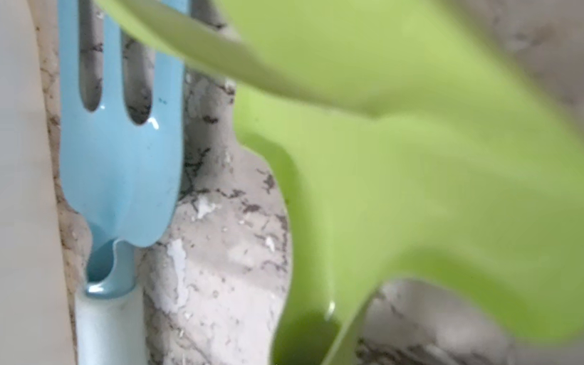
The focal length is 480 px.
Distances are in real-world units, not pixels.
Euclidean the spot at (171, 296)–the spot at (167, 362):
2.3 centimeters
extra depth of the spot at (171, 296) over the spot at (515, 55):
6.7 centimeters
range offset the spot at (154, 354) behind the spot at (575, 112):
8.3 centimeters
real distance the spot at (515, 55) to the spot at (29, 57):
14.2 centimeters
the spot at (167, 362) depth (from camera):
14.4 centimeters
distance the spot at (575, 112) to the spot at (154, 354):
12.9 centimeters
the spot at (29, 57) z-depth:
14.9 centimeters
